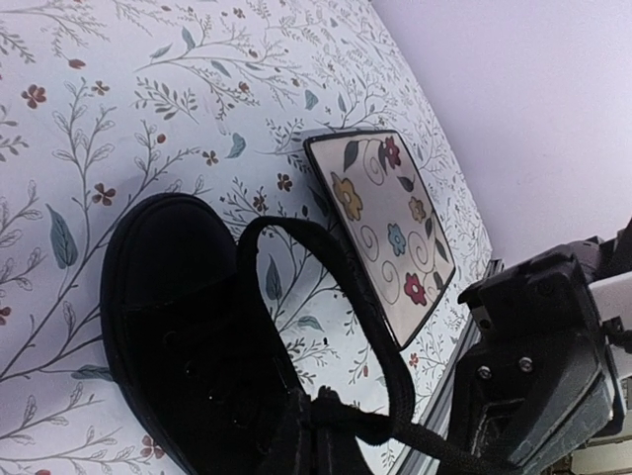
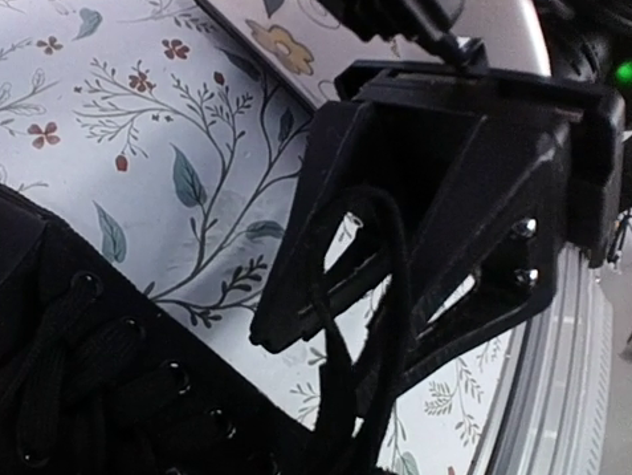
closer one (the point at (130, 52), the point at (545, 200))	point at (545, 200)
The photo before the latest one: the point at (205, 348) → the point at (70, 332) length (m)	0.071
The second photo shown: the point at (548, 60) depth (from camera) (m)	0.138
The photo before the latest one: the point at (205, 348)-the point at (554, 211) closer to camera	point at (205, 348)
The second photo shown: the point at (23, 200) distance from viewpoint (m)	0.109
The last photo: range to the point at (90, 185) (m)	0.163
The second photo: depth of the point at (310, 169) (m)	0.138
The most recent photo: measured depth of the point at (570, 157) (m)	0.109
